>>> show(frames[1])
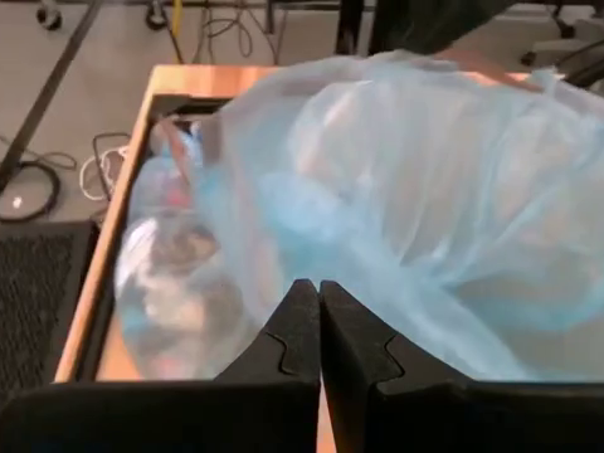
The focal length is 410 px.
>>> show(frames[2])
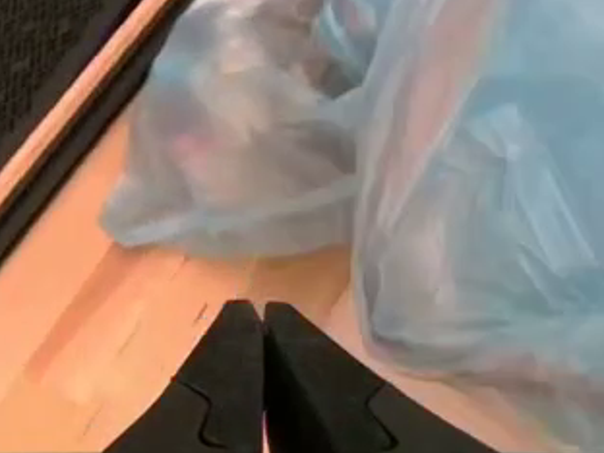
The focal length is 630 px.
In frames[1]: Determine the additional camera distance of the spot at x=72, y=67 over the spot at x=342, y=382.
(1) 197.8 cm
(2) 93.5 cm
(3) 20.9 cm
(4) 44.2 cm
1
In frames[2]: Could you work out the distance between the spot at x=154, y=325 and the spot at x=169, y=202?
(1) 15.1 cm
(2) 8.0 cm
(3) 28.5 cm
2
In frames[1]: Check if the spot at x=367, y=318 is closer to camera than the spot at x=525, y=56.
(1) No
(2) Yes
2
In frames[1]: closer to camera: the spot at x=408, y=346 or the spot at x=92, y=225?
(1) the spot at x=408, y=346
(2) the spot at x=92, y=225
1
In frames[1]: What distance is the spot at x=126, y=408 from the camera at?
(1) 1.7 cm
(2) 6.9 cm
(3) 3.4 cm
3
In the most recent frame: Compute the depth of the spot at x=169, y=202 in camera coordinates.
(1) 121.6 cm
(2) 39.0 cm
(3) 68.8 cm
2
